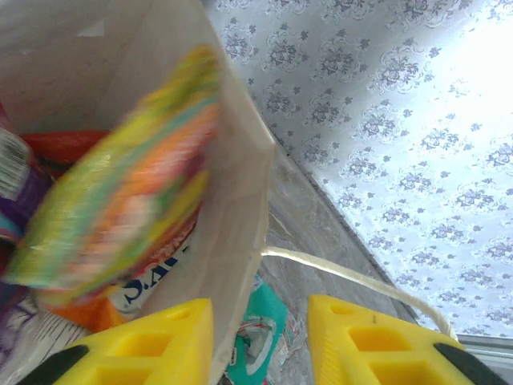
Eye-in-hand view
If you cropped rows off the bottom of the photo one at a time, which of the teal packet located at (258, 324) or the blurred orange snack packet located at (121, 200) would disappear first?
the teal packet
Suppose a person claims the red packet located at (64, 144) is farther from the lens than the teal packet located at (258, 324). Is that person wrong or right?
wrong
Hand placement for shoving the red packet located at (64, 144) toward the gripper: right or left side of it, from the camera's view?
left
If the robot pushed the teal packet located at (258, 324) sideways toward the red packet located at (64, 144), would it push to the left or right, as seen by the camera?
left
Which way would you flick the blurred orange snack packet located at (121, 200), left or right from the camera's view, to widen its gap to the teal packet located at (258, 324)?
left
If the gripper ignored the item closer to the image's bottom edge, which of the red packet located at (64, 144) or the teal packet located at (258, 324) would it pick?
the red packet
